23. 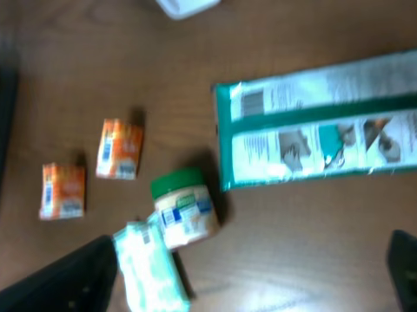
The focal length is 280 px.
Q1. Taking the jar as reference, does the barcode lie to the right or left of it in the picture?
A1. right

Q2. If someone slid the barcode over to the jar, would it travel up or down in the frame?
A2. down

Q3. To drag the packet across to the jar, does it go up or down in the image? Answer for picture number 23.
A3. down

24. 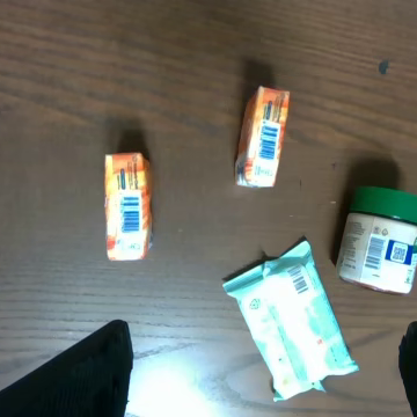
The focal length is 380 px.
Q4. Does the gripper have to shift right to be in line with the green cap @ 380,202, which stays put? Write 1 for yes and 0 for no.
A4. 1

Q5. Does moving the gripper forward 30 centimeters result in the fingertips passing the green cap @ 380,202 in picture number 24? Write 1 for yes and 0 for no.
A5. 1

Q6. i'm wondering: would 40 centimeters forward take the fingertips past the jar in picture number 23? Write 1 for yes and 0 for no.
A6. 1

